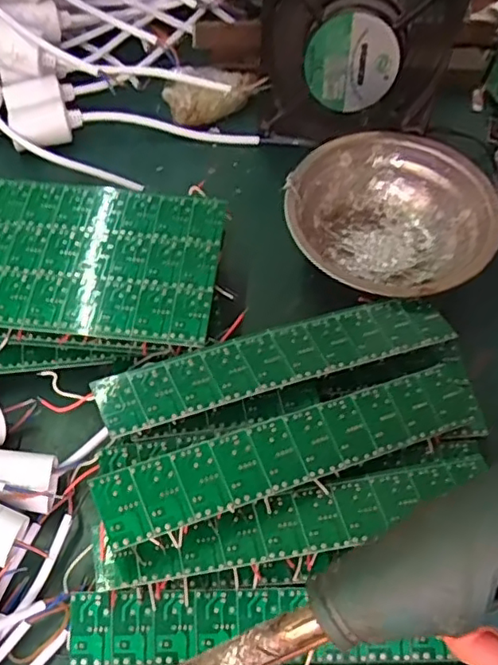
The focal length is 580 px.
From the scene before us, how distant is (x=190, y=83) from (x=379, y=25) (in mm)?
134

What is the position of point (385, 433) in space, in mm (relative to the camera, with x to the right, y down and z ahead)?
(70, 56, 307)

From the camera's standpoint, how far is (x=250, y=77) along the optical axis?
0.516 m

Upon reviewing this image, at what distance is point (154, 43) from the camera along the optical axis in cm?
51.0

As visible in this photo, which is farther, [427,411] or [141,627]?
[427,411]

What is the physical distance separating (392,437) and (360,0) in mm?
275

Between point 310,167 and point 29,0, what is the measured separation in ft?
0.840

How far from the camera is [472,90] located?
1.780 feet

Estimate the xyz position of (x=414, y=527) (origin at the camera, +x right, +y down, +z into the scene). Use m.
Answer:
(0.050, 0.061, 0.175)

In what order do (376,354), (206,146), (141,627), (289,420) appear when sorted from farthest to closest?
(206,146) → (376,354) → (289,420) → (141,627)

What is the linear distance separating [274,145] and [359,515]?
0.313 meters

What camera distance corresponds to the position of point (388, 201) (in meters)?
0.450

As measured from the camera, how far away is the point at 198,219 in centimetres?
38.5

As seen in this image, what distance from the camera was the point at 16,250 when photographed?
36.1 cm

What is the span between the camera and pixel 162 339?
0.328 meters

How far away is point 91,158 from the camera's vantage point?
1.619ft

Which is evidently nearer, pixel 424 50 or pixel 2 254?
pixel 2 254

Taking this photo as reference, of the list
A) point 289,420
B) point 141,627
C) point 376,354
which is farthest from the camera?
point 376,354

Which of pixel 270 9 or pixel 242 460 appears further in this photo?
pixel 270 9

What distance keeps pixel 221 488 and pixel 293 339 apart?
10.0 centimetres

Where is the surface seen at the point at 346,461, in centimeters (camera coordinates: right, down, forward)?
(4.9, 6.8, 29.4)

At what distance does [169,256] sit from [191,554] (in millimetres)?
180

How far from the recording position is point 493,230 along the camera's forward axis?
15.70 inches
